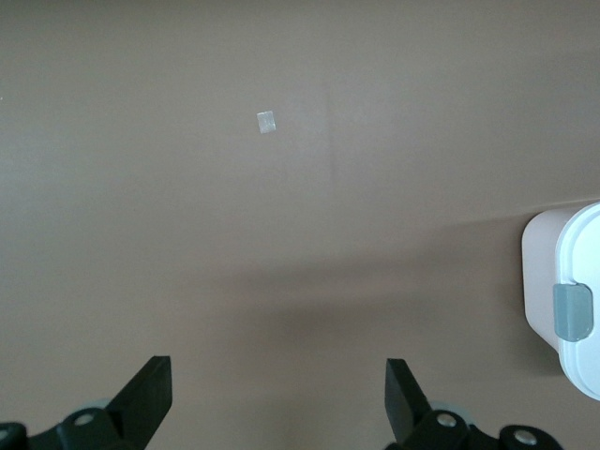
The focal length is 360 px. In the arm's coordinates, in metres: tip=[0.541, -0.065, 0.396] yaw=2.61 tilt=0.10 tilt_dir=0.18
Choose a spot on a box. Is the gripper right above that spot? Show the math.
Box: pixel (567, 295)
Going straight down, the gripper lands at: (315, 230)
Error right in the image ≈ 0.285 m
Error up in the image ≈ -0.051 m
Image right, in the arm's axes = (cos(yaw), sin(yaw)) = (cos(2.61), sin(2.61)) = (-0.862, 0.507)
Image up, in the arm's axes = (-sin(yaw), cos(yaw)) = (-0.507, -0.862)
Move = error right × image right + error up × image up = 0.285 × (-0.862, 0.507) + (-0.051) × (-0.507, -0.862) = (-0.220, 0.188) m
Goal = tip + move = (0.541, -0.065) + (-0.220, 0.188) = (0.321, 0.123) m
Distance to move = √((-0.220)² + 0.188²) = 0.289 m
Lined up (within 0.02 m)? 0.289 ≥ 0.02, so no
